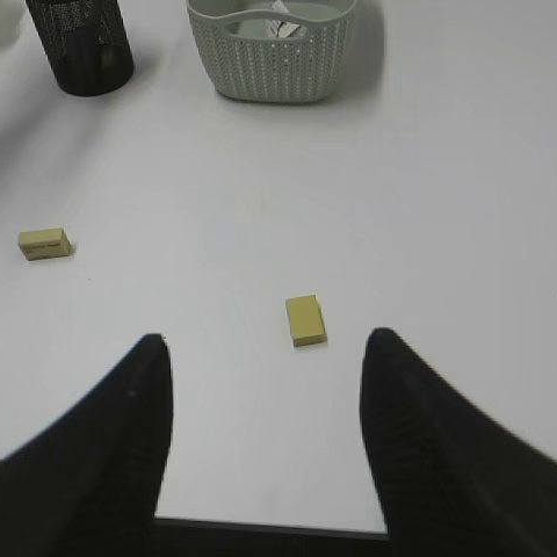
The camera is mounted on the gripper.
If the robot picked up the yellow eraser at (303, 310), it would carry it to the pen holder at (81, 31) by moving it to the left in the frame.
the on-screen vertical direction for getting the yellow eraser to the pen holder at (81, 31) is up
